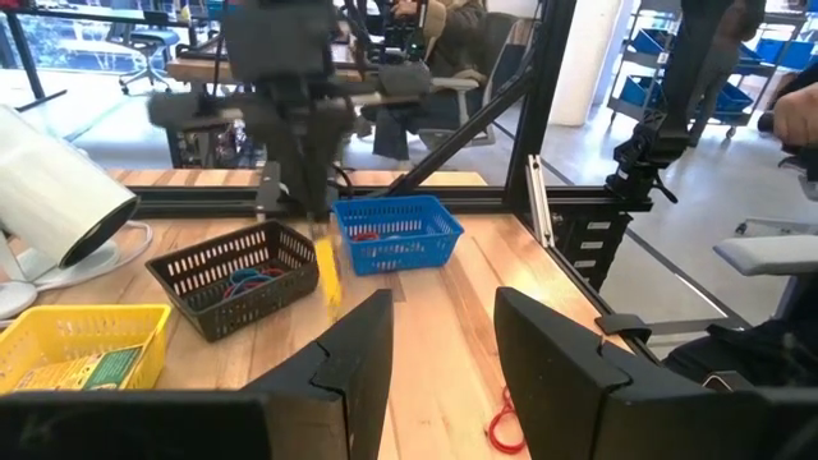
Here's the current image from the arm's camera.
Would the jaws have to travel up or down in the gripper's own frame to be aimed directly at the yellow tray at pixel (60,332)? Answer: It's down in the gripper's frame.
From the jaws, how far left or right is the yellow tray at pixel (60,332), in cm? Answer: Close to 30 cm to the left.
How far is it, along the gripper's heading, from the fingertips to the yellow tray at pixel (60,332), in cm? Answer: The yellow tray at pixel (60,332): 19 cm.
